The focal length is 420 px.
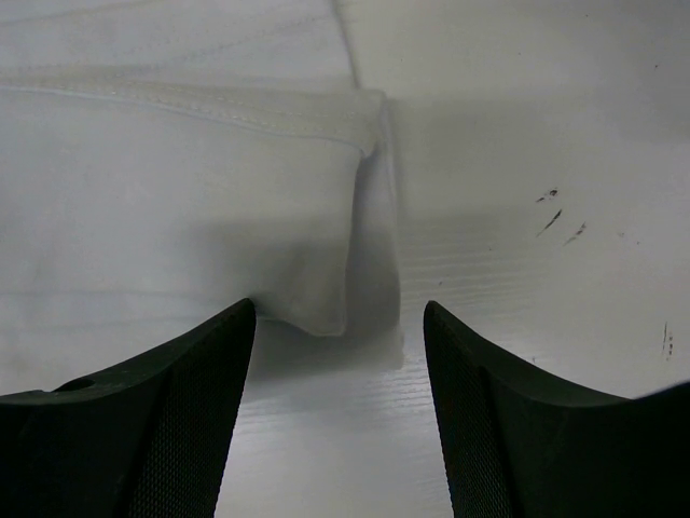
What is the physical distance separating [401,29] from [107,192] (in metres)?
0.127

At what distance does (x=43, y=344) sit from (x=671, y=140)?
0.907 ft

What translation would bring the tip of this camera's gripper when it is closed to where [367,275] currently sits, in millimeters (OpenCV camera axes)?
(11, -11, 26)

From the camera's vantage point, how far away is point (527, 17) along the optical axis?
17.2cm

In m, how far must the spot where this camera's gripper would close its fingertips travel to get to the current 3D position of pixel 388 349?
0.044

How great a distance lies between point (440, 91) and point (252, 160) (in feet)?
0.263

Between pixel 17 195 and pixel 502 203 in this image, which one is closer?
pixel 17 195

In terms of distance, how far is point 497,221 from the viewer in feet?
0.598

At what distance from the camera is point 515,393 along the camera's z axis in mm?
71

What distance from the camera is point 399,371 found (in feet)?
0.605

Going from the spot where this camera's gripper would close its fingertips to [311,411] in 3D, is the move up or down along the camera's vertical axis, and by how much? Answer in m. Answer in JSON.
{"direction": "down", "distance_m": 0.047}

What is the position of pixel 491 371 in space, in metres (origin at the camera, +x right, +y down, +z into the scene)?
(0.028, 0.023, 0.085)

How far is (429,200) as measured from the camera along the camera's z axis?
6.93 inches

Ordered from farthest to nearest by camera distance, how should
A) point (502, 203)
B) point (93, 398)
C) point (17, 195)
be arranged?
point (502, 203)
point (17, 195)
point (93, 398)

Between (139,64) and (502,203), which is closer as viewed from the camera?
(139,64)

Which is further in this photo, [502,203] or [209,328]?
[502,203]

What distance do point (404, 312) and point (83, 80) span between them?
15.0cm

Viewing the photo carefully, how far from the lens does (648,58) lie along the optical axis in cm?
18.3

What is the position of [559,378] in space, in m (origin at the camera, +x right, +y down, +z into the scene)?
(0.040, 0.024, 0.082)

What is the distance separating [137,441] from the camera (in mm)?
71

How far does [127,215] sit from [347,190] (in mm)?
81

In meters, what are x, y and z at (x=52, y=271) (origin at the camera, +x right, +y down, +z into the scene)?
(-0.108, 0.006, 0.149)

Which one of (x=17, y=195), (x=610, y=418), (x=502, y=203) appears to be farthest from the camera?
(x=502, y=203)

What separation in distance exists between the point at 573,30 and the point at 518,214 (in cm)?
8.0

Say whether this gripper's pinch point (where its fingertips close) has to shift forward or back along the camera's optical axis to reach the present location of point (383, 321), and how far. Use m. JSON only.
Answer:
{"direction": "forward", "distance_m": 0.030}

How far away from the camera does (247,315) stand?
0.463ft

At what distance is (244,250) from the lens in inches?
6.16
